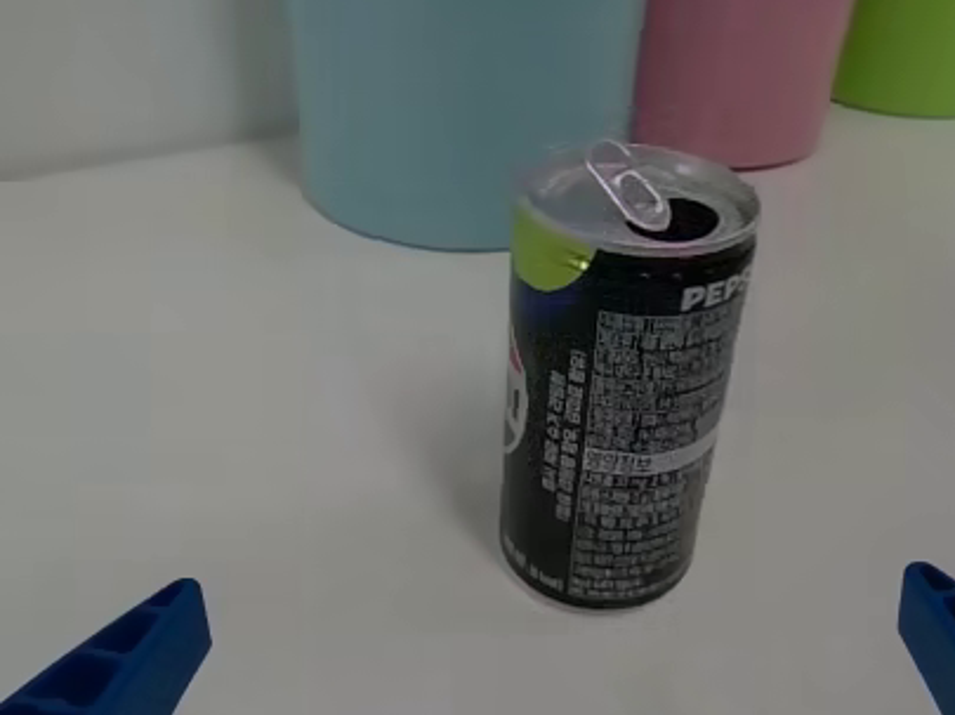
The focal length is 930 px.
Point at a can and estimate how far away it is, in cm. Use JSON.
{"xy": [626, 381], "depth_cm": 19.2}
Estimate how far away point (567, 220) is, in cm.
18.5
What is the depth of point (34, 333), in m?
0.32
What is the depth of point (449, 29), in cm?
34.1
